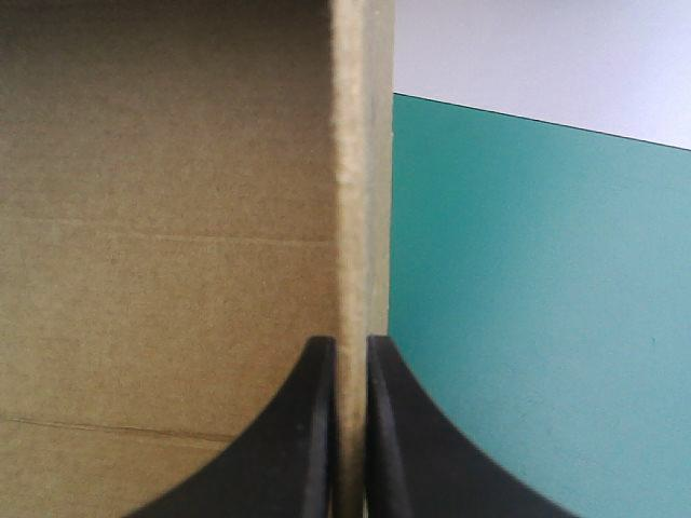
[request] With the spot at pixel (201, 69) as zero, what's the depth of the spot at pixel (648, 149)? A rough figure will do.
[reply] 15 in
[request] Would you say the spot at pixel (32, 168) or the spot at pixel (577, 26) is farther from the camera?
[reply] the spot at pixel (577, 26)
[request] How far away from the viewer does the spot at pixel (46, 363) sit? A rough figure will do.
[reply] 8 in
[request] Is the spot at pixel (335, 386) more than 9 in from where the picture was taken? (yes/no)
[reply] no
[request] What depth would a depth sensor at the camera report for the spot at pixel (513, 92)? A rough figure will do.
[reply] 25 in
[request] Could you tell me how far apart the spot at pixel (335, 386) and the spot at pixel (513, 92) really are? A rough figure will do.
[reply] 24 in
